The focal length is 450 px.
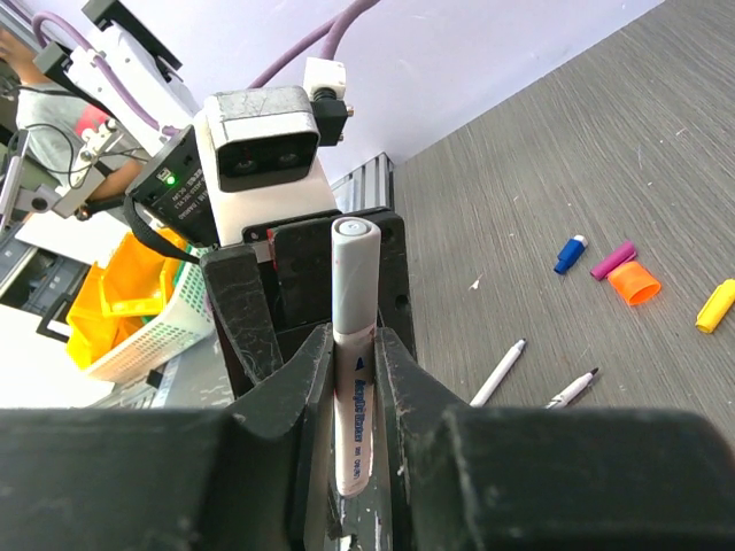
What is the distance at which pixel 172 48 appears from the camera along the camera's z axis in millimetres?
676

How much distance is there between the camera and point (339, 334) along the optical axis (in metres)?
0.129

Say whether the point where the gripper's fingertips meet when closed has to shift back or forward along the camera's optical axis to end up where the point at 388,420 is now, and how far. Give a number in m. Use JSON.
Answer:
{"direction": "back", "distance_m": 0.073}

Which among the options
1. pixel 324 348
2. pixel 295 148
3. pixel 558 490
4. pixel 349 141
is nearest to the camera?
pixel 558 490

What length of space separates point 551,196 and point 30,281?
4.192 meters

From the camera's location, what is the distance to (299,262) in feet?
0.668

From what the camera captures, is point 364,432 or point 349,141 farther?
point 349,141

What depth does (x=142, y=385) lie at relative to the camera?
2.731 feet

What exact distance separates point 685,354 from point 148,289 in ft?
2.773

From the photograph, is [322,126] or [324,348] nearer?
[324,348]

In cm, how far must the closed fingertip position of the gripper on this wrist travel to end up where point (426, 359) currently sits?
33.3

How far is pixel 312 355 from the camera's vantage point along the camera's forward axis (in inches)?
4.40

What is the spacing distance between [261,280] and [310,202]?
0.049 meters

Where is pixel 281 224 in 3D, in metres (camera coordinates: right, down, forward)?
(-0.036, -0.026, 0.208)

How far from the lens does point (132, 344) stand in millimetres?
774

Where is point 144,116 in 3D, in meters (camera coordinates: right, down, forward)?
(-0.175, -0.133, 0.361)

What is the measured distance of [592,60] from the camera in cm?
59.0

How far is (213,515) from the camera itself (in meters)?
0.037

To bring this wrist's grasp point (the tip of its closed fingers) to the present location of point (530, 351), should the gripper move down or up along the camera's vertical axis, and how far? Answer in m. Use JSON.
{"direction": "down", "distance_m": 0.045}

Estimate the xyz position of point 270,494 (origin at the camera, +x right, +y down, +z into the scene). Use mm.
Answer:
(-11, 26, 54)

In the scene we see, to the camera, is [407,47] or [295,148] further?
[407,47]

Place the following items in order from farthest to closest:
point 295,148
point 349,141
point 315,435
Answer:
point 349,141
point 295,148
point 315,435

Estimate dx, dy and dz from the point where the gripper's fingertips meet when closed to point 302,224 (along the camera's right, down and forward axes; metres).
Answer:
(-0.024, -0.043, 0.053)

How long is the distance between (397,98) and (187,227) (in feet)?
1.834

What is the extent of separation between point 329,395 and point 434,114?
710mm

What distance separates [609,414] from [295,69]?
748mm

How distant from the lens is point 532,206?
0.502 metres
